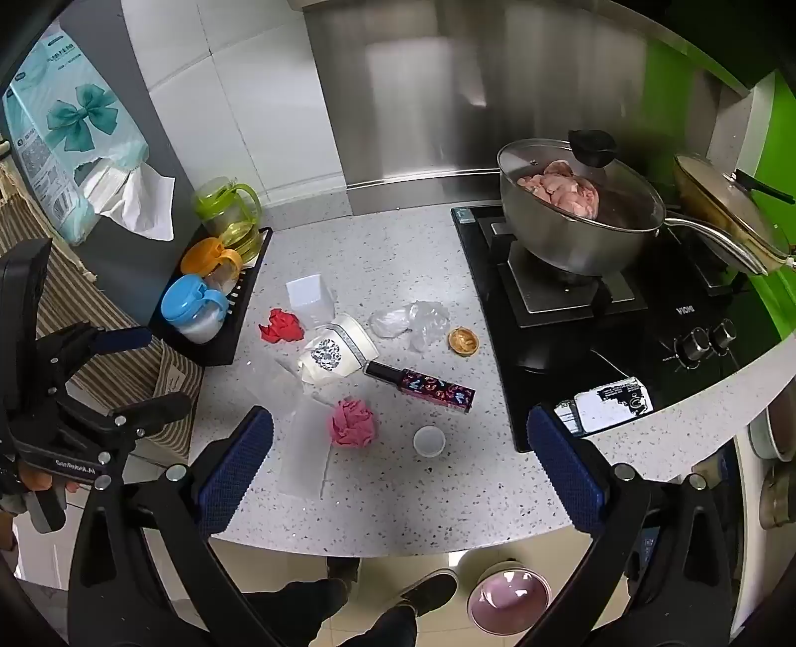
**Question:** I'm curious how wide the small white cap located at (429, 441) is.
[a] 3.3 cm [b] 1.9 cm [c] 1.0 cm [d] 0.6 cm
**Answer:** a

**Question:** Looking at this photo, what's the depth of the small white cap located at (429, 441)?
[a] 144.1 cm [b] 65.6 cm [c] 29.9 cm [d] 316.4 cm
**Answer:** c

